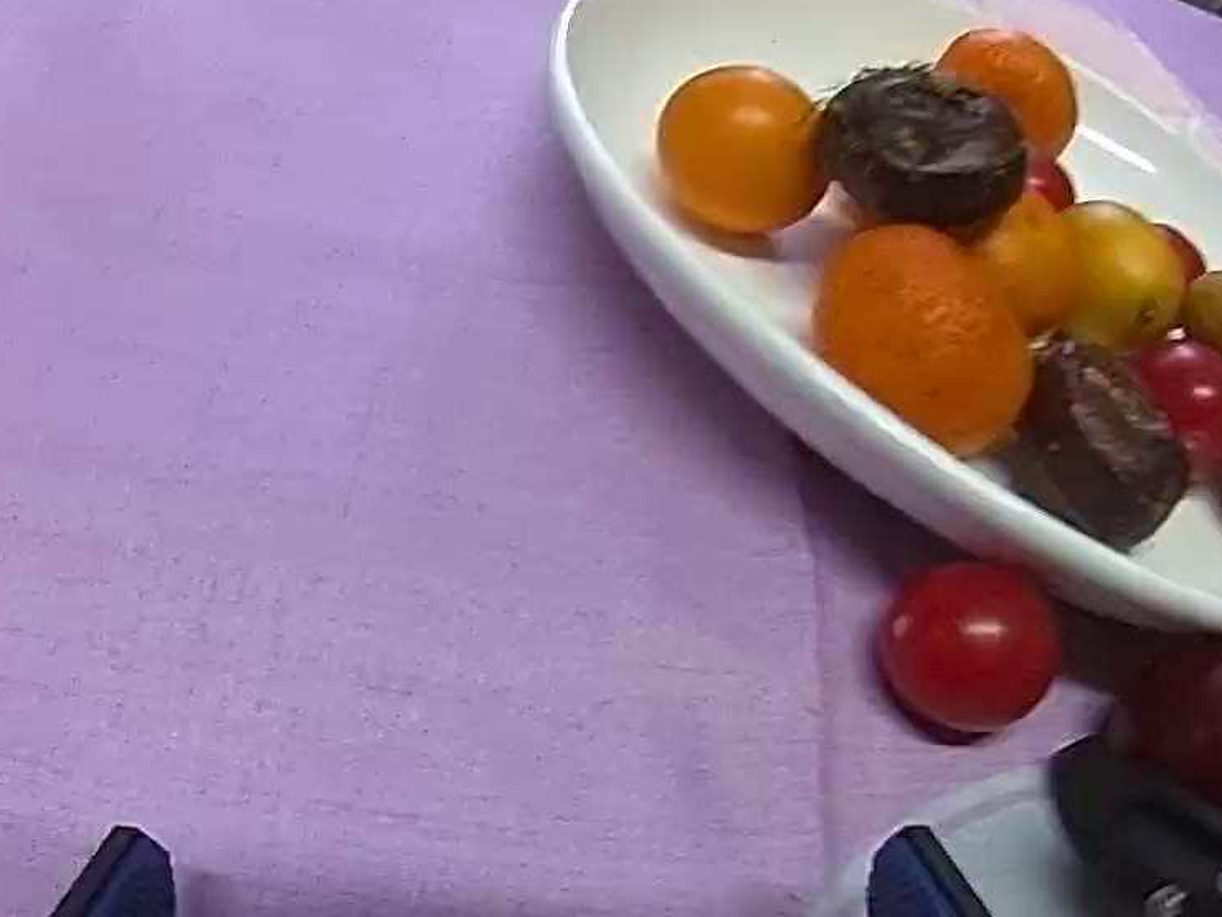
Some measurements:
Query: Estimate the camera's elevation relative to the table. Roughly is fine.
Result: It's 14 centimetres up.
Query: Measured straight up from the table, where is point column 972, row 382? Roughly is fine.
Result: It's 3 centimetres up.
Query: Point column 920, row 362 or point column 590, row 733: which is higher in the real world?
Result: It's point column 920, row 362.
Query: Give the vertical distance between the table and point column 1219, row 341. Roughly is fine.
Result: It's 4 centimetres up.
